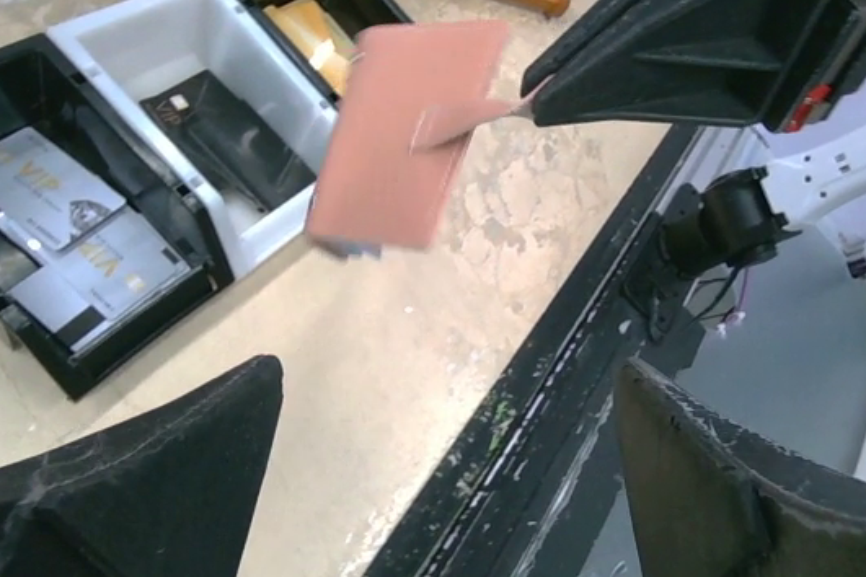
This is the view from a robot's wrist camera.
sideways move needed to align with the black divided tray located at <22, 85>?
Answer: left by 0.275m
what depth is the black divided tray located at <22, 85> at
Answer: 0.386m
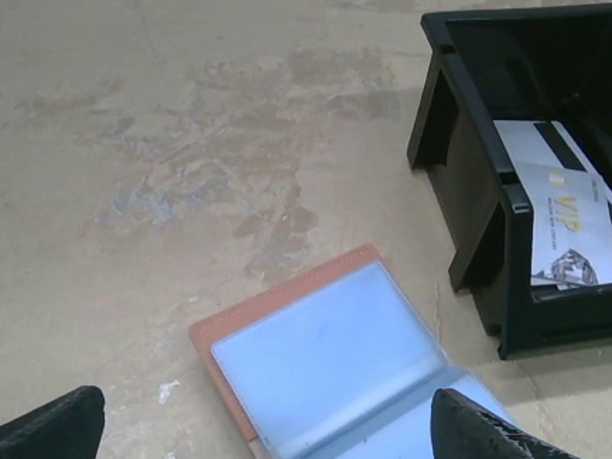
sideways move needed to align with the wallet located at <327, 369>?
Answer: right by 0.022m
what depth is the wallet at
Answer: 0.247m
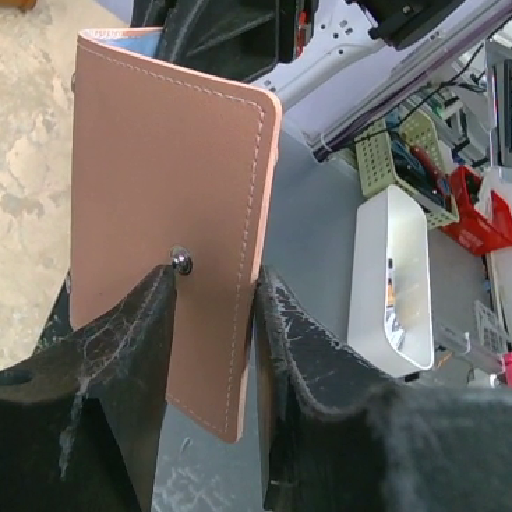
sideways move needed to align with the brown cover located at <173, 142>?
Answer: left by 0.011m
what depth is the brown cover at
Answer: 0.142m
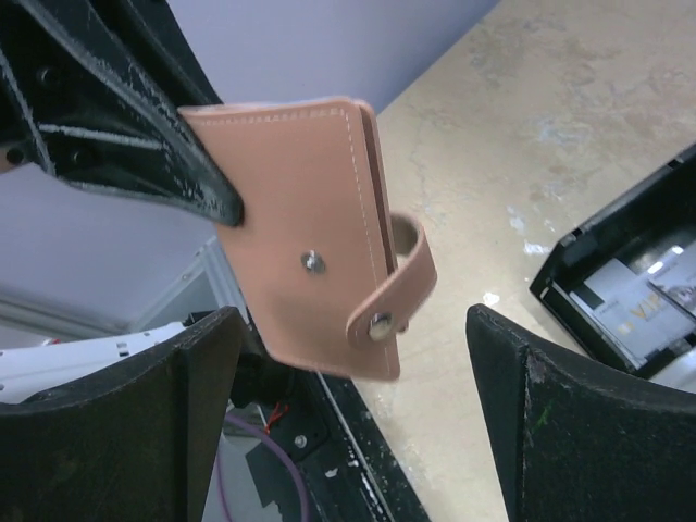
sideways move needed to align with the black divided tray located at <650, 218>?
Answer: right by 0.267m
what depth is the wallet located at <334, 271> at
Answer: 0.142m
